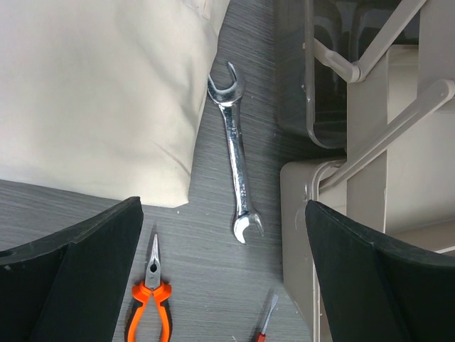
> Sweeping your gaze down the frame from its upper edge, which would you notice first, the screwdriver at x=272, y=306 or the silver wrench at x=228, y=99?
the silver wrench
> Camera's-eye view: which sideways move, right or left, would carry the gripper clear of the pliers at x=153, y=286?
right
